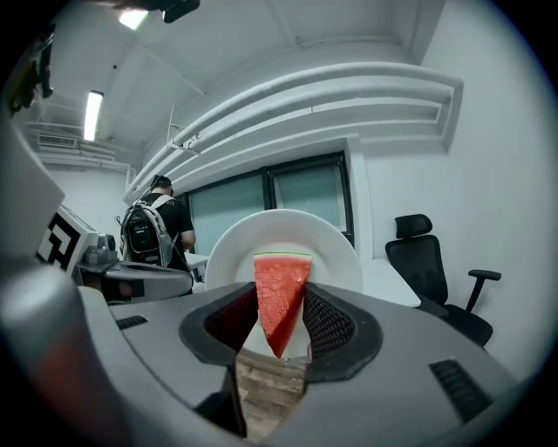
Q1. Point to a white plate, then give the depth in mm.
A1. (288, 230), 126 mm

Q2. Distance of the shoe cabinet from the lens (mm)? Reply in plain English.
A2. I can't see the shoe cabinet here.

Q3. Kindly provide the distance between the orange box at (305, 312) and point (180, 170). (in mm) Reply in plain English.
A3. I can't spot any orange box.

